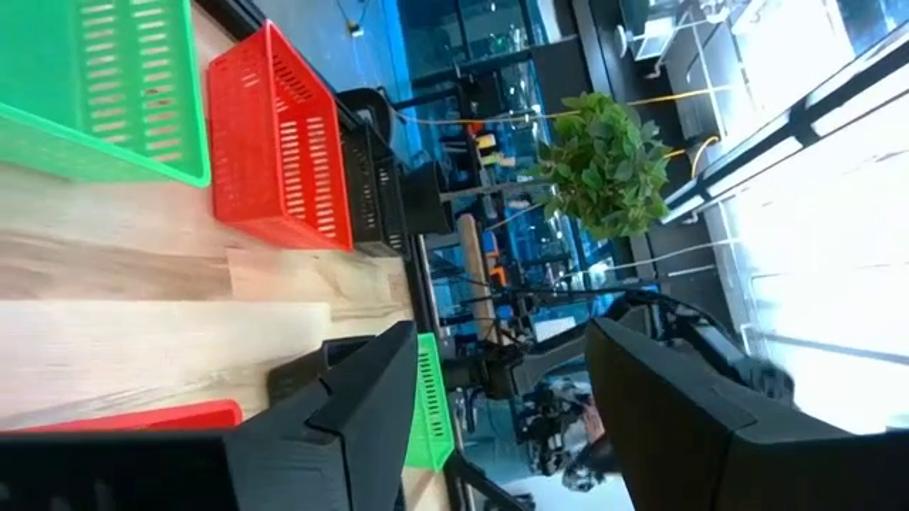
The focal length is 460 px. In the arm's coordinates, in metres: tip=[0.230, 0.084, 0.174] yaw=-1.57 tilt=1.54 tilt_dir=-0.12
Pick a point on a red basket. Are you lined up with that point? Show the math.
Red basket: at (279, 186)
Spot straight below the gripper: left of the picture
Offset right in the picture: about -0.003 m
Offset up in the picture: about 0.195 m
Picture right, in the arm's axes = (cos(yaw), sin(yaw)) = (cos(-1.57), sin(-1.57)) = (0.001, -1.000)
Picture up, in the arm's axes = (-sin(yaw), cos(yaw)) = (1.000, 0.001)
Move = offset right * picture right + offset up * picture up = -0.003 * (0.001, -1.000) + 0.195 * (1.000, 0.001) = (0.195, 0.003) m
Target = tip + move = (0.230, 0.084) + (0.195, 0.003) = (0.425, 0.087) m
Distance to move = sqrt(0.195^2 + 0.003^2) = 0.195 m
Lined up (within 0.02 m)? 0.195 >= 0.02, so no
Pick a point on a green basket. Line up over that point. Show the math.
Green basket: at (102, 119)
Spot straight below the gripper: left of the picture
Offset right in the picture: about -0.068 m (as if seen from straight overhead; perspective puts the point's pixel right of the landing spot)
Offset up in the picture: about 0.141 m
Picture right, in the arm's axes = (cos(yaw), sin(yaw)) = (cos(-1.57), sin(-1.57)) = (0.001, -1.000)
Picture up, in the arm's axes = (-sin(yaw), cos(yaw)) = (1.000, 0.001)
Move = offset right * picture right + offset up * picture up = -0.068 * (0.001, -1.000) + 0.141 * (1.000, 0.001) = (0.141, 0.068) m
Target = tip + move = (0.230, 0.084) + (0.141, 0.068) = (0.371, 0.152) m
Distance to move = sqrt(0.141^2 + 0.068^2) = 0.157 m
Already lined up (within 0.02 m)? 0.157 >= 0.02, so no
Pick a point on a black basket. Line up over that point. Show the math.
Black basket: at (377, 234)
Spot straight below the gripper: left of the picture
Offset right in the picture: about 0.119 m
Offset up in the picture: about 0.389 m
Picture right, in the arm's axes = (cos(yaw), sin(yaw)) = (cos(-1.57), sin(-1.57)) = (0.001, -1.000)
Picture up, in the arm's axes = (-sin(yaw), cos(yaw)) = (1.000, 0.001)
Move = offset right * picture right + offset up * picture up = 0.119 * (0.001, -1.000) + 0.389 * (1.000, 0.001) = (0.389, -0.119) m
Target = tip + move = (0.230, 0.084) + (0.389, -0.119) = (0.619, -0.035) m
Distance to move = sqrt(0.389^2 + (-0.119)^2) = 0.407 m
Already lined up (within 0.02 m)? 0.407 >= 0.02, so no
